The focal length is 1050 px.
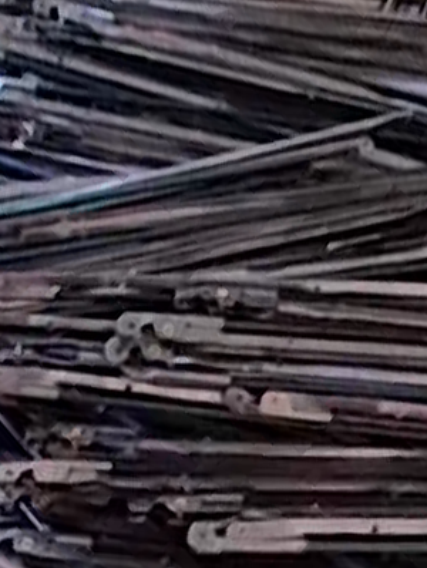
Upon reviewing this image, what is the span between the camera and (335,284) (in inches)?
11.72

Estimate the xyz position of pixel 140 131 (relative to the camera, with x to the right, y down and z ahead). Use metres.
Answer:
(-0.024, -0.049, 0.334)

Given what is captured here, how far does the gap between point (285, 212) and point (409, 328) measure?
50mm

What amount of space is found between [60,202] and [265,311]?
0.07 meters

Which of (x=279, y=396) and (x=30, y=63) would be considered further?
(x=30, y=63)

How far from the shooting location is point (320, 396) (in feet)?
0.91

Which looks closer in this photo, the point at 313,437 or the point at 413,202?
the point at 313,437

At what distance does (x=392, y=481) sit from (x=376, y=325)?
0.142 ft

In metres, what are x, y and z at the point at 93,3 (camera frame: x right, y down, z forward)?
(-0.043, -0.099, 0.363)

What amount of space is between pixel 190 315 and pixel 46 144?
84 mm

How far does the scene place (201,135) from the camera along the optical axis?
34.0cm

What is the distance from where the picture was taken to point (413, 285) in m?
0.30

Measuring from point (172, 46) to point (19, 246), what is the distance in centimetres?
9.6

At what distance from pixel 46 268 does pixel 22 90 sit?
0.07 metres

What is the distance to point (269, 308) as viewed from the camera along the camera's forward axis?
11.28 inches

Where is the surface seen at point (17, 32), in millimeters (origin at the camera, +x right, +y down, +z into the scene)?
(-66, -85, 344)

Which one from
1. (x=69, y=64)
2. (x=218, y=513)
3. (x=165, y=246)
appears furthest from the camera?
(x=69, y=64)

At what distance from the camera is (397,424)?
0.28 metres

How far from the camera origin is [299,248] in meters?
0.30

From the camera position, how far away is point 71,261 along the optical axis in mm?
296

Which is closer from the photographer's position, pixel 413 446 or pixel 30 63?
pixel 413 446

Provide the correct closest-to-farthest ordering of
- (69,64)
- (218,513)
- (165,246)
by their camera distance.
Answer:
(218,513), (165,246), (69,64)

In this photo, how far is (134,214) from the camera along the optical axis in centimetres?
30.4
